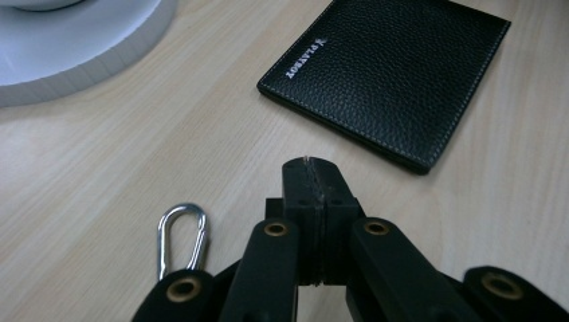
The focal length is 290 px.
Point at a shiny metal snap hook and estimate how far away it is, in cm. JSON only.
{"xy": [183, 209], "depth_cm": 13.8}
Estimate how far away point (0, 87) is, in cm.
16.4
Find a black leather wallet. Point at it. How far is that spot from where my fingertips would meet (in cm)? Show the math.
Where the fingertips would meet: at (309, 180), depth ≈ 11.4 cm
Black leather wallet: at (380, 70), depth ≈ 16.3 cm
Forward = object depth - fingertip depth = 16.3 - 11.4 = 4.9 cm
Right of the fingertips ≈ 4.4 cm
Down from the fingertips ≈ -5.9 cm
Total distance = √(forward² + right² + down²) = √(4.9² + 4.4² + (-5.9)²) = 8.8 cm
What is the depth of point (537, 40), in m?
0.187
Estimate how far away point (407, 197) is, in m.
0.139
